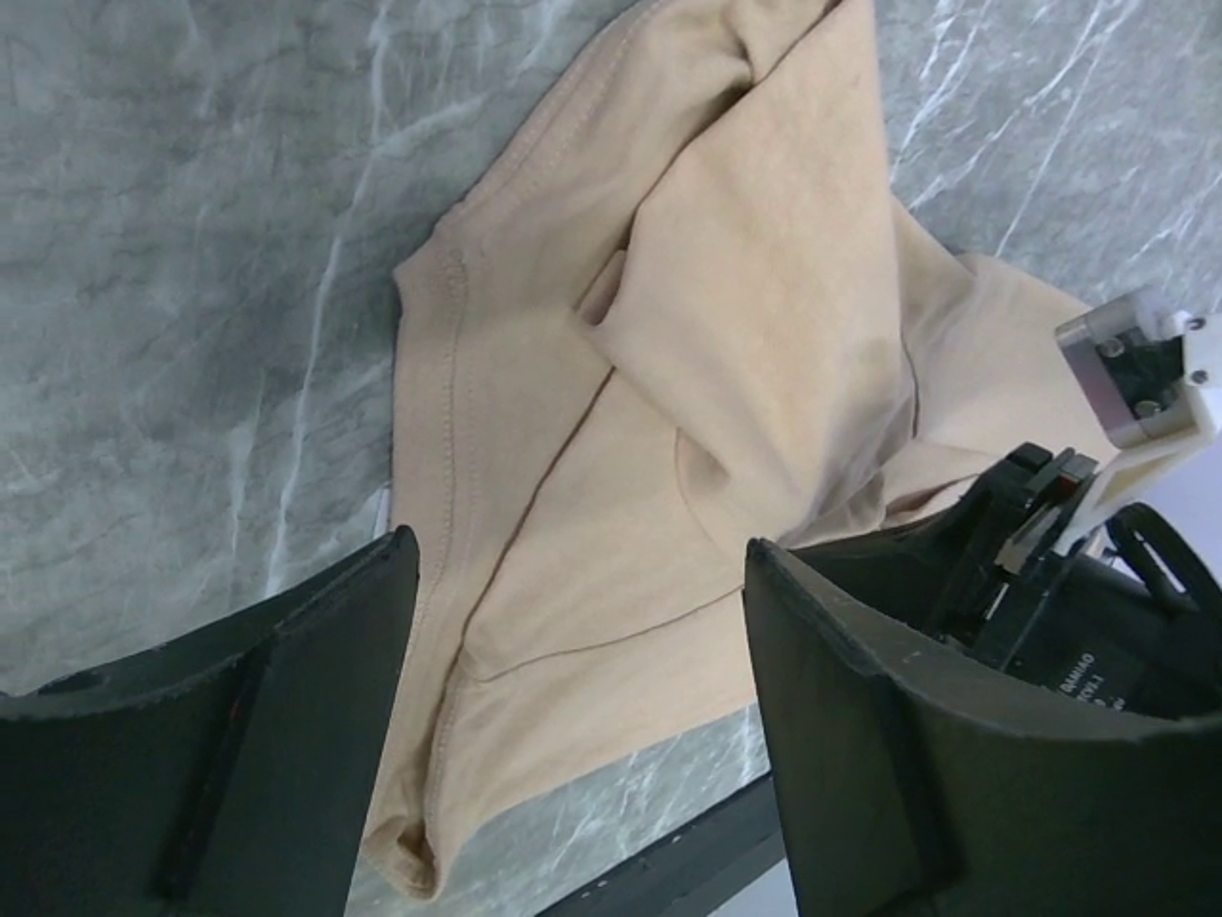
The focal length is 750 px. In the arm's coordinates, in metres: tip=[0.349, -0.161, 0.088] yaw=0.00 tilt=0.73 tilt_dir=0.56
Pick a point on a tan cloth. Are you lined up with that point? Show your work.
Tan cloth: pixel (684, 339)
Going straight down, the gripper lands at: (420, 416)
Error right in the image ≈ 0.084 m
Error up in the image ≈ 0.008 m
Image right, in the arm's axes = (cos(yaw), sin(yaw)) = (cos(0.00), sin(0.00)) = (1.000, 0.000)
Image up, in the arm's axes = (-sin(yaw), cos(yaw)) = (0.000, 1.000)
Move = error right × image right + error up × image up = 0.084 × (1.000, 0.000) + 0.008 × (0.000, 1.000) = (0.084, 0.008) m
New position = tip + move = (0.349, -0.161) + (0.084, 0.008) = (0.433, -0.153) m
Distance to move = √(0.084² + 0.008²) = 0.084 m
Lined up (within 0.02 m)? 0.084 ≥ 0.02, so no
